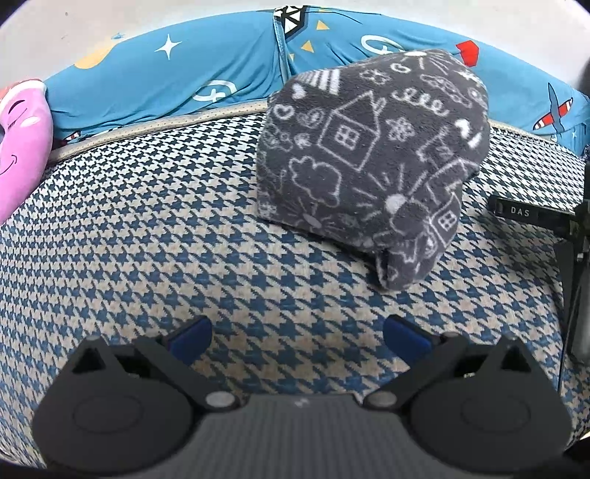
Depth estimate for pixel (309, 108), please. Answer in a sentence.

Looking through the camera, pixel (309, 108) is about 16.2 centimeters away.

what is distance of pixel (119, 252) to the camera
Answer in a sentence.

Measured from the camera, pixel (119, 252) is 21.4 centimeters away.

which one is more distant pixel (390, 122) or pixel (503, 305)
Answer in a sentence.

As for pixel (390, 122) and pixel (503, 305), the farther away is pixel (503, 305).

